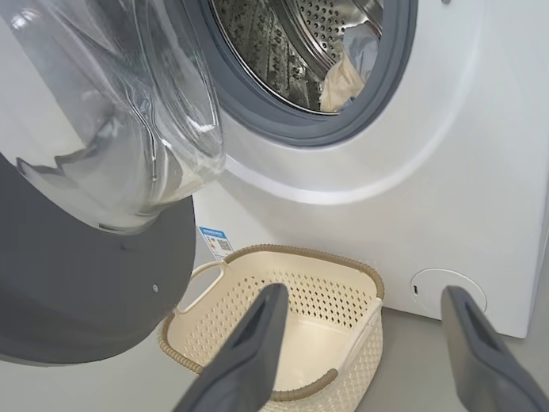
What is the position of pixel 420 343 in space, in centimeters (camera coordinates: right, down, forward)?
(19.9, 19.0, 50.4)

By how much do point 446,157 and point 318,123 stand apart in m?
0.186

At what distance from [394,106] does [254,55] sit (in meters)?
0.275

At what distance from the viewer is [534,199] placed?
332 millimetres

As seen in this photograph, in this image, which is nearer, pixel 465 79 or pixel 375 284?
pixel 465 79

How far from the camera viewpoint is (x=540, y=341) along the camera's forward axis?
17.40 inches

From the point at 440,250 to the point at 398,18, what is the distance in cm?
25.4

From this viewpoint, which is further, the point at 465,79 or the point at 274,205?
the point at 274,205

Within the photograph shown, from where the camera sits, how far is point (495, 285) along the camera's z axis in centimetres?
41.3

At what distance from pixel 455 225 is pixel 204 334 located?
381mm

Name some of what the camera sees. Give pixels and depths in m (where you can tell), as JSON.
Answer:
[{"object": "grey rubber ring", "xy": [352, 126]}, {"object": "clothes", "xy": [345, 75], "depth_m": 0.530}]

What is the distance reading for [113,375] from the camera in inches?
26.00

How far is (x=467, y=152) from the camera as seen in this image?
34.9 centimetres

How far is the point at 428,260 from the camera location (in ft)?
1.482

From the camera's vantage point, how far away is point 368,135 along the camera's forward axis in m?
0.429

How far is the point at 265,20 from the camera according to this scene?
26.58 inches

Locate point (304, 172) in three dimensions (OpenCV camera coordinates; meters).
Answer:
(0.040, -0.044, 0.517)
